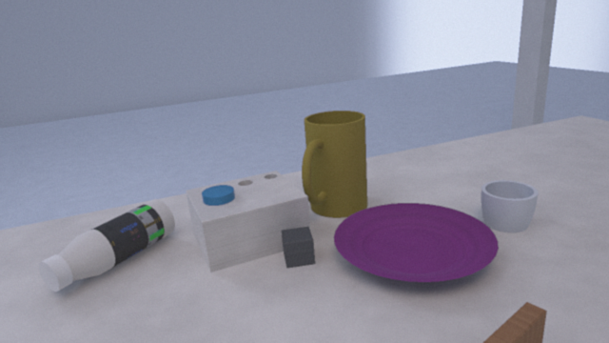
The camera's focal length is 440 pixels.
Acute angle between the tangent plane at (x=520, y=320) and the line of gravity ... 90°
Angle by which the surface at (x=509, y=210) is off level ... 86°
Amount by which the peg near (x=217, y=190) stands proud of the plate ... 0.009 m
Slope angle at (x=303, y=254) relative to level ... 90°
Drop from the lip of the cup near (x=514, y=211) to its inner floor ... 0.031 m
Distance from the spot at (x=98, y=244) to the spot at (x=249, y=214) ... 0.144 m
